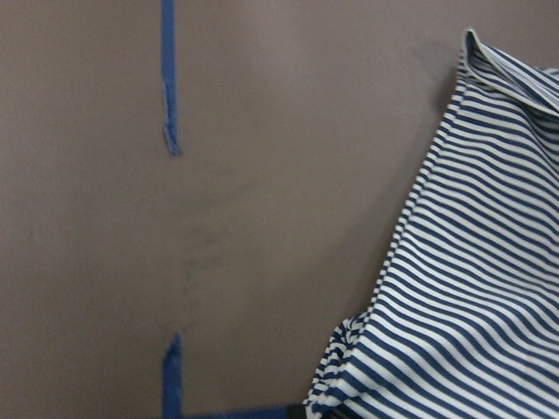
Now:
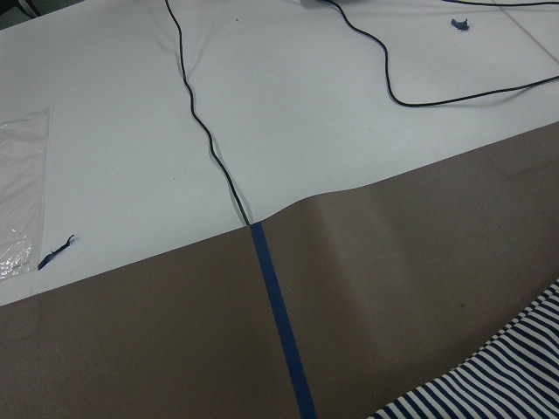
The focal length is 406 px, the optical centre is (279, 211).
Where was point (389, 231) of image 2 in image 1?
out of view
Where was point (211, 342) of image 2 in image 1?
out of view
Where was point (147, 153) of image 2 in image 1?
out of view
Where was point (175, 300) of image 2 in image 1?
out of view
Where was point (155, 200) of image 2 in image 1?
out of view
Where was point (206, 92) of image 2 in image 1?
out of view
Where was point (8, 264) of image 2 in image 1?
out of view
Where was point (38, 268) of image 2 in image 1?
out of view
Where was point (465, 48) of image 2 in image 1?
out of view
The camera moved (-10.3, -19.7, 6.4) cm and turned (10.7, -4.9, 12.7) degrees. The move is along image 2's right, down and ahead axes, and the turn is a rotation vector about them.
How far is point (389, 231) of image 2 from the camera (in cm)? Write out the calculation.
Match in image 1: out of view, so can't triangulate
Estimated depth ≈ 31.3 cm
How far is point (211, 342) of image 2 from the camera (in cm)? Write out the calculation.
Match in image 1: out of view, so can't triangulate
Estimated depth ≈ 29.4 cm
